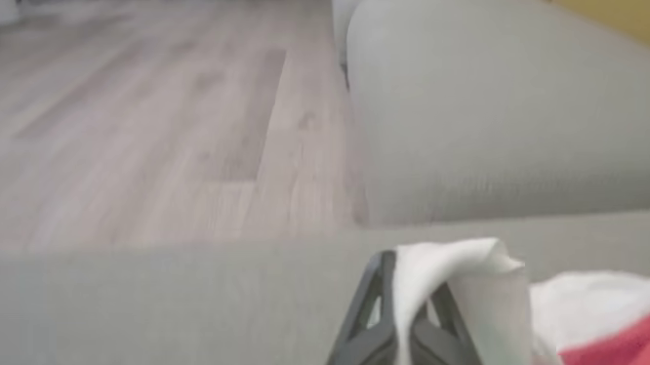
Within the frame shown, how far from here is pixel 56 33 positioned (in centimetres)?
266.3

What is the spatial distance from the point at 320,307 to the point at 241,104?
56.28 inches

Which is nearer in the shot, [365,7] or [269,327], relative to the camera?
[269,327]

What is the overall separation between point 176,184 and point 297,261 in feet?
3.10

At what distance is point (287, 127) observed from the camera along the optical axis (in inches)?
57.97

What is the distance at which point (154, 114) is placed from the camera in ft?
5.30

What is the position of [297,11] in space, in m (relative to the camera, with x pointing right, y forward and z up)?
(-0.152, 2.979, 1.008)

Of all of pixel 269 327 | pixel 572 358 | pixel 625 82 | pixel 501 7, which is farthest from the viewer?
pixel 501 7

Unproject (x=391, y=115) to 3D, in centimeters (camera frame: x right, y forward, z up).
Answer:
(9.3, 66.7, 9.2)

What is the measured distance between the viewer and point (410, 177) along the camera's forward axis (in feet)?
1.77

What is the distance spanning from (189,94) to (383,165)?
129.0 cm

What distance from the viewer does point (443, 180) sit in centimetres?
50.3

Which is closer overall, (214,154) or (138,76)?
(214,154)

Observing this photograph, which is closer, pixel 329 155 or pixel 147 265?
pixel 147 265

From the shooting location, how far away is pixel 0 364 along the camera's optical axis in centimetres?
26.9

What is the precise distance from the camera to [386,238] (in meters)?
0.35

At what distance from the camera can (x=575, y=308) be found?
22.5 cm

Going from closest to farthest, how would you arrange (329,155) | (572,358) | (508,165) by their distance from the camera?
(572,358)
(508,165)
(329,155)

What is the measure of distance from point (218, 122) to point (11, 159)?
53.9 cm

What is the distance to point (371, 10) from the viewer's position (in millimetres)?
1225

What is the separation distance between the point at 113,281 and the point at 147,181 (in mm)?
954

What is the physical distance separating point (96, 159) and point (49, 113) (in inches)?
17.26

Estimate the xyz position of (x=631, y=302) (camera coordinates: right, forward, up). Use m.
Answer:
(0.157, 0.220, -0.061)
